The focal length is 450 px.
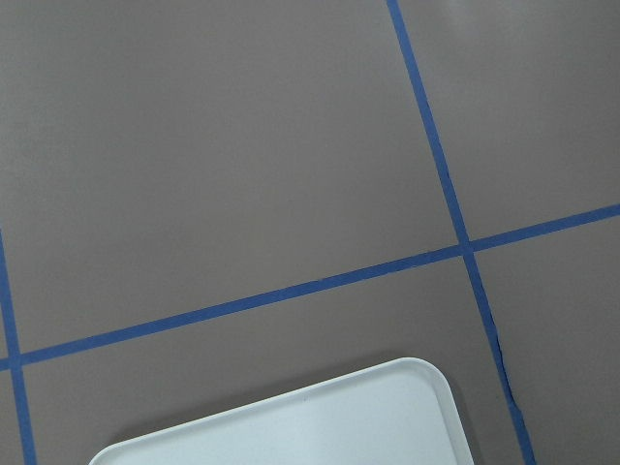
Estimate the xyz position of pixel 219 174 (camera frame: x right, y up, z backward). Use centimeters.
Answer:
(-8.2, 5.5, -40.7)

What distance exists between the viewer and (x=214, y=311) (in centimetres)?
39.0

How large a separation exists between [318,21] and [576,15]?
251mm

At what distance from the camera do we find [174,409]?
378 millimetres

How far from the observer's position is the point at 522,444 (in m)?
0.376

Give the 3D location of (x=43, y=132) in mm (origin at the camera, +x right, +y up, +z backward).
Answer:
(-245, 94, -412)

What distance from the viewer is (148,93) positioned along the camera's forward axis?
418 mm

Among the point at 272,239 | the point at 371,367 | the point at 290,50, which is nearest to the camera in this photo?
the point at 371,367

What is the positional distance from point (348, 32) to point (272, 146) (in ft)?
0.438

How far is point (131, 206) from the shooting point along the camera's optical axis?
0.402 meters

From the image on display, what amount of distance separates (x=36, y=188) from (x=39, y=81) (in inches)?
4.04

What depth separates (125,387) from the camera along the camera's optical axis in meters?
0.380

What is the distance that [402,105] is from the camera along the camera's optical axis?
0.419 m

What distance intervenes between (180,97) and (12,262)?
0.684 feet

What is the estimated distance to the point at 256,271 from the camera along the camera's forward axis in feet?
1.296

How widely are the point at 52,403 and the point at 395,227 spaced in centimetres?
32.9

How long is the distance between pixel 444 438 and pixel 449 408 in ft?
0.082

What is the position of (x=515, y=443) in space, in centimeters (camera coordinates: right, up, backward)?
(17.2, -17.4, -37.6)

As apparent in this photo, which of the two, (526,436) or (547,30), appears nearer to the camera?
(526,436)

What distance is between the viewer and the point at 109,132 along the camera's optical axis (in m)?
0.412

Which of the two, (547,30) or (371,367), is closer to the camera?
(371,367)

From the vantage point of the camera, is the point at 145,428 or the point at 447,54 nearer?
the point at 145,428

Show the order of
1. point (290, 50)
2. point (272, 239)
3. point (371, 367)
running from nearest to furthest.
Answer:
point (371, 367)
point (272, 239)
point (290, 50)
